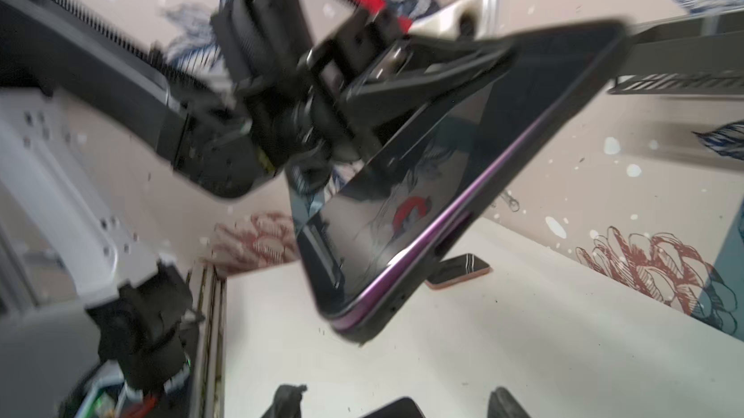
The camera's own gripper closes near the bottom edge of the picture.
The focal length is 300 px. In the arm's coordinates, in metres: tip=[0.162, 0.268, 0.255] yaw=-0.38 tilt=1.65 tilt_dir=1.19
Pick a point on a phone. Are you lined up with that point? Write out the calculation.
Phone: at (386, 228)
Where the gripper would land, going straight down: below the picture
Gap right in the picture ≈ -0.002 m
Gap up in the picture ≈ 0.036 m
Picture right, in the arm's axes = (cos(yaw), sin(yaw)) = (cos(-0.38), sin(-0.38)) = (0.929, -0.371)
Picture up, in the arm's axes = (-sin(yaw), cos(yaw)) = (0.371, 0.929)
Move = gap right * picture right + gap up * picture up = -0.002 * (0.929, -0.371) + 0.036 * (0.371, 0.929) = (0.011, 0.034) m
Goal = tip + move = (0.162, 0.268) + (0.011, 0.034) = (0.173, 0.302) m
Length of the move = sqrt(0.011^2 + 0.034^2) = 0.036 m
Lined up (within 0.02 m)? 0.036 >= 0.02, so no
